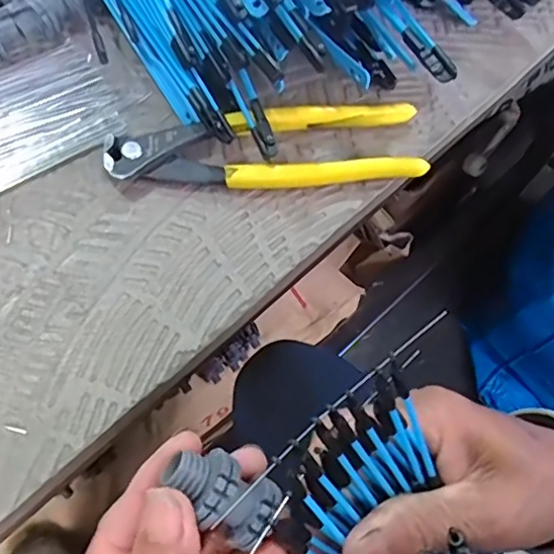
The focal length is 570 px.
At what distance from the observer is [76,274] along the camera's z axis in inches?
11.20

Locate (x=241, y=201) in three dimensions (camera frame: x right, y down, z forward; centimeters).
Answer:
(-1.9, -4.0, 30.4)

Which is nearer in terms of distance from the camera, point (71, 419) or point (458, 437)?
point (458, 437)

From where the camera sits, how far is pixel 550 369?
0.90m

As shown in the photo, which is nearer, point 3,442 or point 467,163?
point 3,442

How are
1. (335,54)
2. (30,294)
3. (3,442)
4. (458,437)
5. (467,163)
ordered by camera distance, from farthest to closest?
(467,163) > (335,54) > (30,294) > (3,442) > (458,437)

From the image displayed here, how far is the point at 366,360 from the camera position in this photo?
1040mm

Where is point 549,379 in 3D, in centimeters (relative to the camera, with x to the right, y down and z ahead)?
(44.0, 16.6, 92.1)

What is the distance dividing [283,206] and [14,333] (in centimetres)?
14.7

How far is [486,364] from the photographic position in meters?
1.01

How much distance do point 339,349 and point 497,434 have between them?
0.71 meters

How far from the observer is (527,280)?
0.84 meters

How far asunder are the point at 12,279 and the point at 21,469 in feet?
0.30

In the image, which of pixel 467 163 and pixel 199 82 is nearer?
pixel 199 82

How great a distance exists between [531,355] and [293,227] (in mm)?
760

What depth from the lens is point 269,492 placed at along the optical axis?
0.19 m

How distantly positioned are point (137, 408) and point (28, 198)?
12.9 centimetres

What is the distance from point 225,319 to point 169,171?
0.284ft

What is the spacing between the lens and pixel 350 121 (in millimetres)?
316

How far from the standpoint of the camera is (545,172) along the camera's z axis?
1156 millimetres

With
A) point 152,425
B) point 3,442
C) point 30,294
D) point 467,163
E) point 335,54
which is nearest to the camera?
point 3,442

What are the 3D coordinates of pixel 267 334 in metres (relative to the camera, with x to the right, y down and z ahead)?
(-0.014, 0.085, 0.848)

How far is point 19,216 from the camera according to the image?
297 mm
